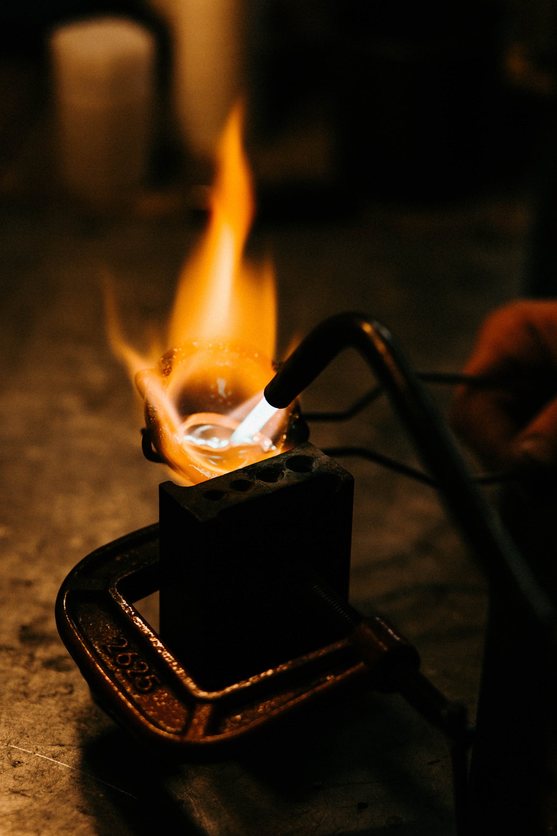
Compute the depth of the rust-colored metal in camera coordinates. Use millimeters. -> 383
The flame at (212, 338) and the spot at (546, 347): which is further from the camera? -> spot at (546, 347)
What is the distance between the camera and the black soldering block at (253, 563)? Use millimeters. -> 371
Now find how far the rust-colored metal at (158, 670) is from the flame at (212, 338). Use millimeters. -> 109
Determine whether the spot at (285, 434) is positioned at a distance of less than 200 millimeters from the camera. -> no
